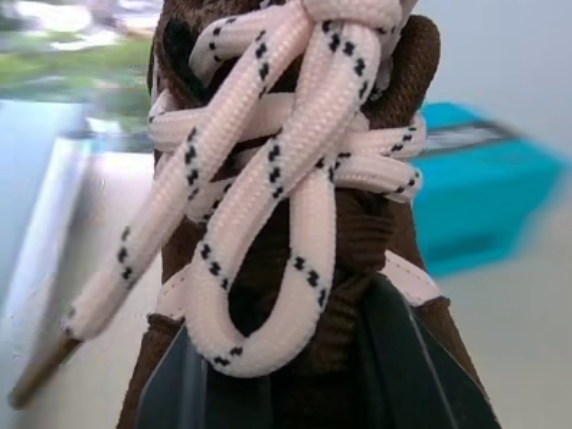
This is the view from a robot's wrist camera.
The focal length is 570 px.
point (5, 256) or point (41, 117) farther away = point (41, 117)
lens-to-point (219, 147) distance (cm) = 6.9
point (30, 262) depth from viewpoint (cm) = 31.1
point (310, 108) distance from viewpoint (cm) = 6.8
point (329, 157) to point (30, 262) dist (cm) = 28.4
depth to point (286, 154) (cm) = 6.7
